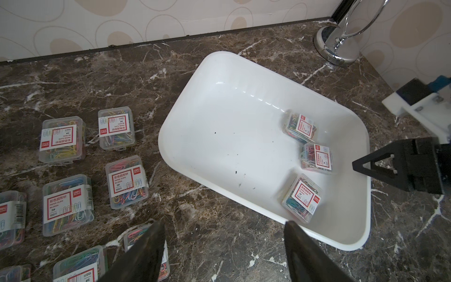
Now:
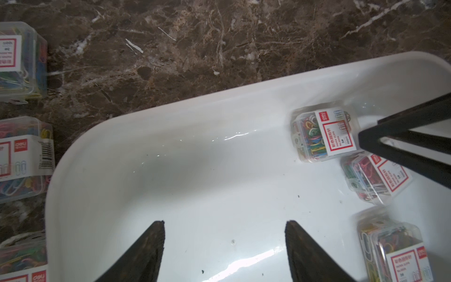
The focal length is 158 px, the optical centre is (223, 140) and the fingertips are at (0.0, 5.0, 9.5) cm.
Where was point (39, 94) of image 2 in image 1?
[134, 143]
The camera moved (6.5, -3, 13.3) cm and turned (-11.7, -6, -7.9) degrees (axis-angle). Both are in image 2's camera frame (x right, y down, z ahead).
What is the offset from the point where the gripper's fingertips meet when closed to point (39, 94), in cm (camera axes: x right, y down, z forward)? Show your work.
Match in image 1: (134, 143)
Lens distortion: small
With the camera's turn undone = (134, 143) rotated by (11.7, 6, 7.9) degrees = (155, 100)
Parallax in x = 155 - 39 = 116 px
Pixels from centre = 155 - 223 = -68 px
Depth = (focal length * move right - pixels from centre * move ahead) / parallax = (158 * 6.5 - (-68) * 13.3) / 116 = (1027 - (-904.4)) / 116 = 1931.4 / 116 = 16.7 cm
Right of the camera ~ -19.5 cm
Down from the camera ~ -4.5 cm
From the fingertips = (right, down, depth) - fingertips = (-19.5, -4.5, 16.7) - (0.0, 5.0, 9.5) = (-19.5, -9.5, 7.2) cm
Would the fingertips close on that exact spot? no
